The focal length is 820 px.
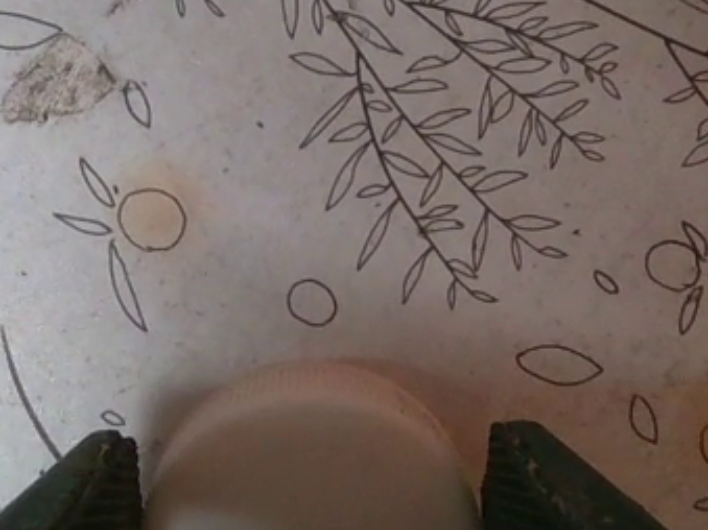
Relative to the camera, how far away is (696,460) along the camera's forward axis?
0.351 feet

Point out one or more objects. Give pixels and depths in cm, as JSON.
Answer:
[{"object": "floral table", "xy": [253, 1], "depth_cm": 9.7}]

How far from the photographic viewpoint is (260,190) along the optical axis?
0.100 meters

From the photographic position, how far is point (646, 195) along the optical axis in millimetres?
103

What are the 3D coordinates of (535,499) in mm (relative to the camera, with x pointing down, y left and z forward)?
(22, -17, 81)

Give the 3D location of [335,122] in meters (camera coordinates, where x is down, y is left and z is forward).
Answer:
(-0.018, 0.002, 0.099)

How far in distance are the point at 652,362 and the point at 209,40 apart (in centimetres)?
6.8

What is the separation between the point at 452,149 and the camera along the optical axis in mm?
101

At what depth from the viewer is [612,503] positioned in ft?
0.241

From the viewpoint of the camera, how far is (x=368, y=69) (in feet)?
0.325

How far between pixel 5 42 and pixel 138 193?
2.5 cm

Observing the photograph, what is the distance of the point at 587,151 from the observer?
102mm

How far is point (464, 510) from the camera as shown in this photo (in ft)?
0.314

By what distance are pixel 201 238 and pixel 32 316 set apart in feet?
0.076

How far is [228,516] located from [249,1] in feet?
0.199
